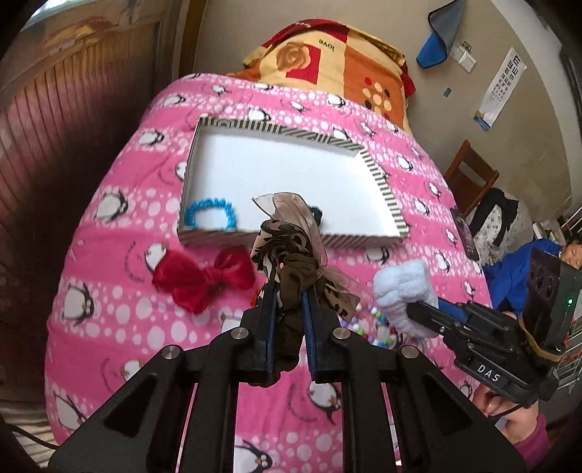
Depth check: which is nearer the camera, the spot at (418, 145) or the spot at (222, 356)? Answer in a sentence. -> The spot at (222, 356) is in front.
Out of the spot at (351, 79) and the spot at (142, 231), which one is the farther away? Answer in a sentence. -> My answer is the spot at (351, 79).
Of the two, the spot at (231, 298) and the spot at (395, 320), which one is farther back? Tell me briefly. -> The spot at (231, 298), by depth.
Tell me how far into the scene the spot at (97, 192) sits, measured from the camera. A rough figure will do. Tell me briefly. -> 23 cm, roughly.
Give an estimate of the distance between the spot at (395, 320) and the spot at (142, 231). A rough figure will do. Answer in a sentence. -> I get 29 cm.
